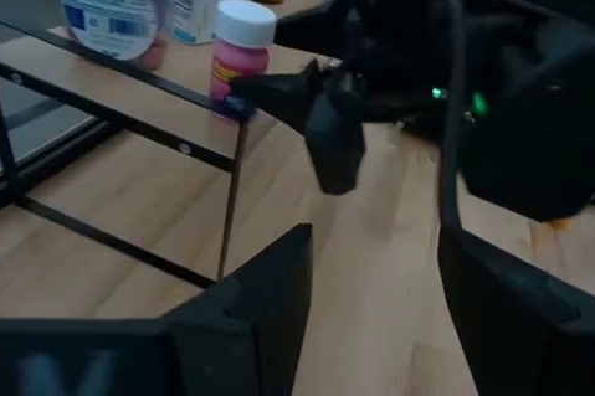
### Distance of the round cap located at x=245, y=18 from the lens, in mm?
About 255 mm.

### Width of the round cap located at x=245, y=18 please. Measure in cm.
About 3.7 cm.

